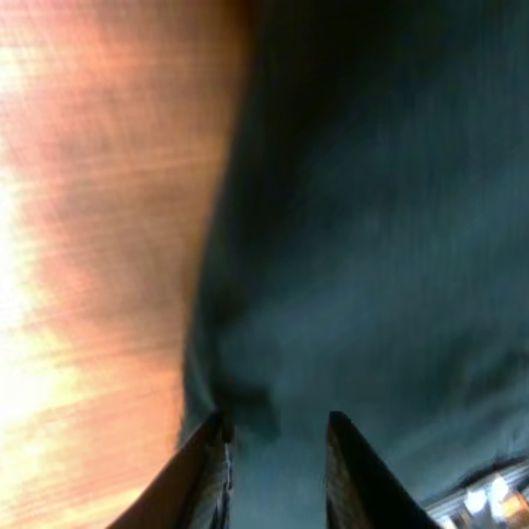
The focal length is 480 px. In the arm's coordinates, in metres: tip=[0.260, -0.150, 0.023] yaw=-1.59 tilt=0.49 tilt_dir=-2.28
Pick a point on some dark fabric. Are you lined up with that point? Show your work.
Dark fabric: pixel (488, 177)
Where the gripper would land: (222, 304)
Error right in the picture ≈ 0.074 m
Error up in the picture ≈ 0.021 m
Picture right, in the arm's axes = (cos(yaw), sin(yaw)) = (cos(-1.59), sin(-1.59)) = (-0.019, -1.000)
Picture up, in the arm's axes = (-sin(yaw), cos(yaw)) = (1.000, -0.019)
Move = error right × picture right + error up × picture up = 0.074 × (-0.019, -1.000) + 0.021 × (1.000, -0.019) = (0.020, -0.074) m
New position = tip + move = (0.260, -0.150) + (0.020, -0.074) = (0.280, -0.224) m
Length of the move = √(0.020² + (-0.074)²) = 0.077 m
Lined up (within 0.02 m)? 0.077 ≥ 0.02, so no
